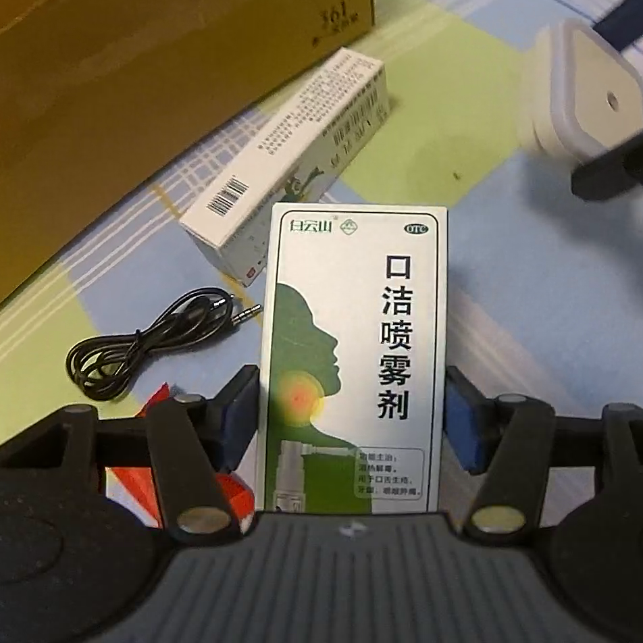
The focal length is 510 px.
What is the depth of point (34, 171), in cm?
19.9
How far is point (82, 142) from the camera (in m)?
0.209
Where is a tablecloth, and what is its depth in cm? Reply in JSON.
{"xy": [496, 254], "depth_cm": 22.1}
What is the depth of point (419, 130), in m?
0.258
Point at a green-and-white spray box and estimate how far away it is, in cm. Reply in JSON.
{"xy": [354, 356], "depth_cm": 14.2}
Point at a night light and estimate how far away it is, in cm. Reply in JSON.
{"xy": [587, 92], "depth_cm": 15.5}
